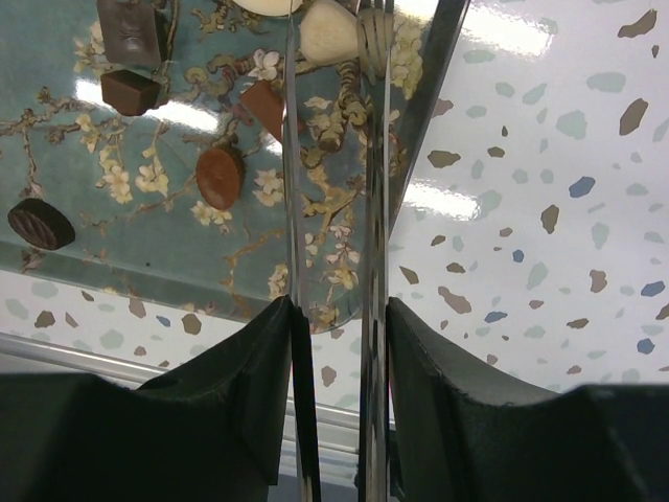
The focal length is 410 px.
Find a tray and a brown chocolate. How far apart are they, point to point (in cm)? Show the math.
Tray: at (115, 172), depth ~ 24.7 cm
Brown chocolate: at (33, 219), depth ~ 24.8 cm
Difference in the image plane ~ 5.9 cm
Depth difference = 24.8 - 24.7 = 0.1 cm
Total distance = sqrt(difference in the image plane**2 + depth difference**2) = sqrt(5.9**2 + 0.1**2) = 5.9 cm
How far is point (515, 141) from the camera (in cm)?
24.2
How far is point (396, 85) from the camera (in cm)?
22.4
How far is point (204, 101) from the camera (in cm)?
22.7
